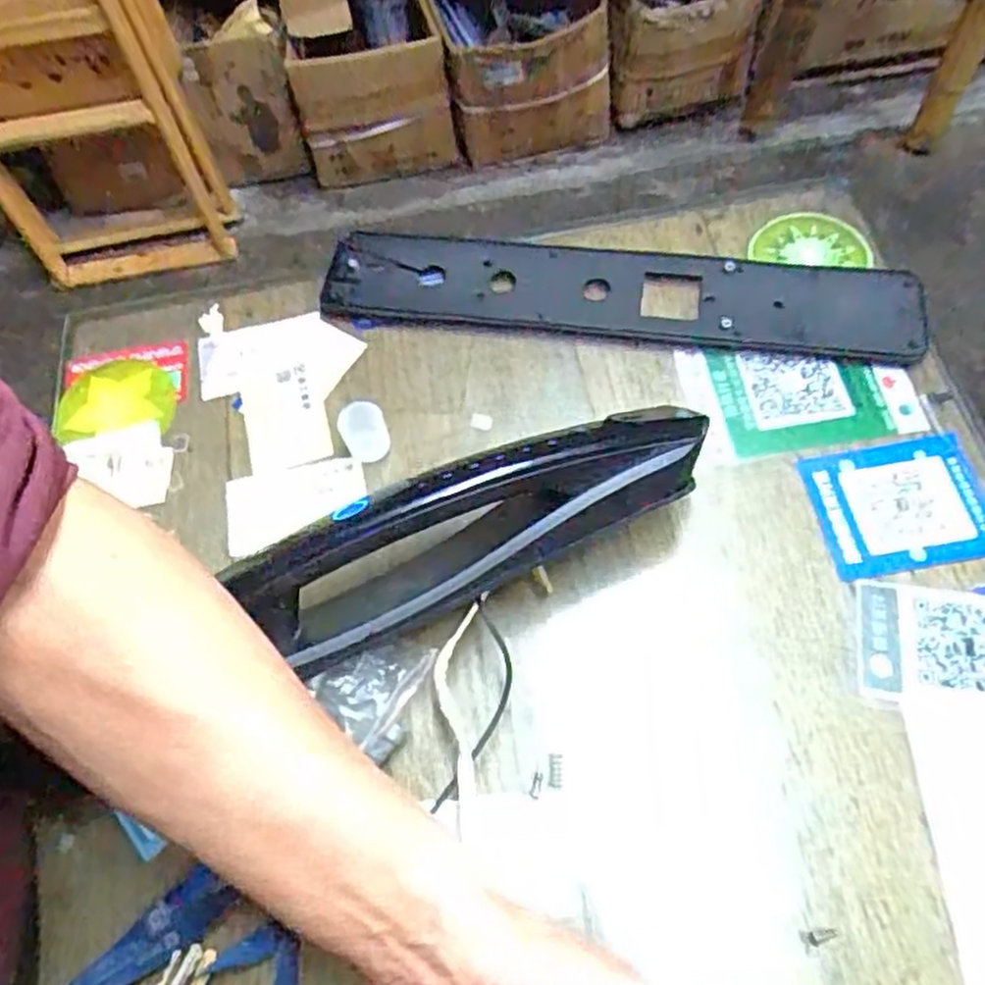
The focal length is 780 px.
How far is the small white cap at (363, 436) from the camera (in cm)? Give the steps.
Edge pixels: (363, 400), (363, 464)
True span ≈ 4.1 cm
Apparent span = 464 - 400 = 64 px
Depth = focal length · true span / apparent span = 780 · 4.1 / 64 = 50.0 cm
